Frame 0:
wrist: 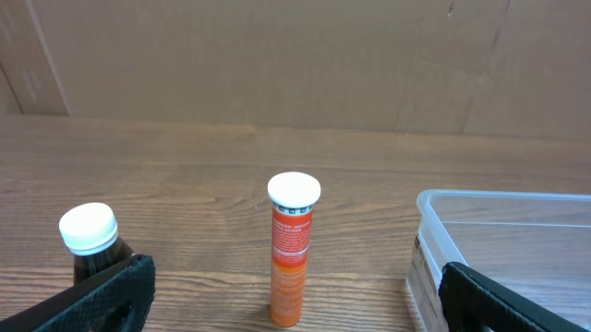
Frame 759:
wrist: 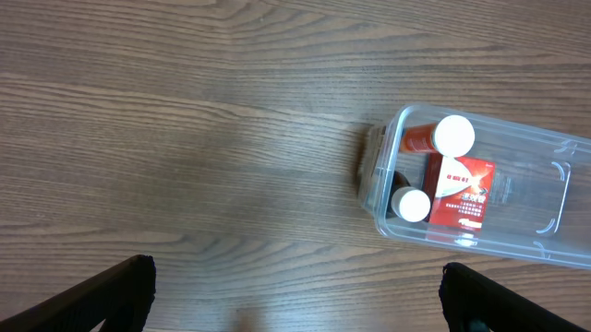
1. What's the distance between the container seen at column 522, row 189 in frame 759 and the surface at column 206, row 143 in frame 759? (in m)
0.427 m
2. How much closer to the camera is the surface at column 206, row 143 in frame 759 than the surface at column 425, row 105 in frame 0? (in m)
0.242 m
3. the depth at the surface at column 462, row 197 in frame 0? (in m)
0.256 m
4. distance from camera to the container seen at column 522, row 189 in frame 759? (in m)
0.410 m
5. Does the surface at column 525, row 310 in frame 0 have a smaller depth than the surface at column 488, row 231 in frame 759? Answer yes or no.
yes
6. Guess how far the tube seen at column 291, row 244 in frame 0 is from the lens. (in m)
0.197 m
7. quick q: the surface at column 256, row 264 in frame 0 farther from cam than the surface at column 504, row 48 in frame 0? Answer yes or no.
no
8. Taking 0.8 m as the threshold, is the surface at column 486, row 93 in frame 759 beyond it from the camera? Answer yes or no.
no
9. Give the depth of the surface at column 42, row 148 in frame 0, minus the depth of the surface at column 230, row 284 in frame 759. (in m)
0.115 m
